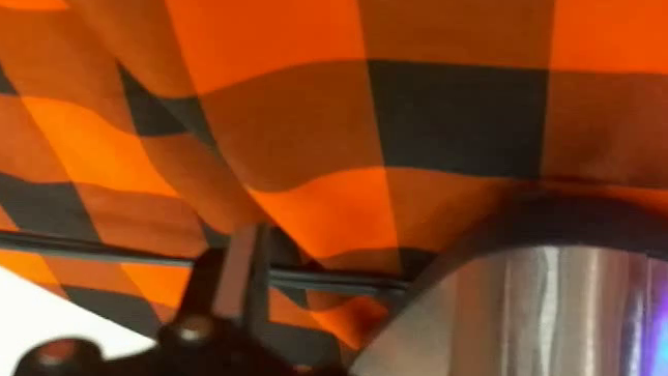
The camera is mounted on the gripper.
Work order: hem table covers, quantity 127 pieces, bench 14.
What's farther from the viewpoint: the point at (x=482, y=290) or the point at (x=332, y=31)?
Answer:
the point at (x=482, y=290)
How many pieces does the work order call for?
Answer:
The work order calls for 127 pieces.
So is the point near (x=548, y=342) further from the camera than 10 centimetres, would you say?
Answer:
yes
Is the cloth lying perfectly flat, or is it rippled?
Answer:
The cloth is rippled, with some soft folds in it.
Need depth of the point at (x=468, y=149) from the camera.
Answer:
around 18.6 centimetres
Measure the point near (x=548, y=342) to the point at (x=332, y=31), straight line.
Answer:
around 9.4 centimetres
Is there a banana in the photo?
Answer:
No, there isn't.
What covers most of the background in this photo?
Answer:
Most of the background is an orange and black checked cloth.
